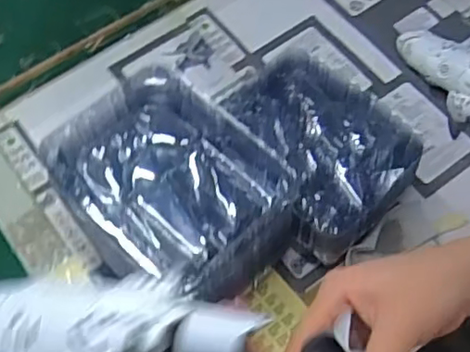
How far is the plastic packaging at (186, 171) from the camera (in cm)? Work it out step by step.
Edge pixels: (82, 111), (254, 283)
Real span ~ 23.7 cm
Apparent span = sqrt((254 - 82)**2 + (283 - 111)**2) = 243 px
Focal length ~ 610 px
Distance = focal length * real span / apparent span = 610 * 23.7 / 243 = 59.5 cm
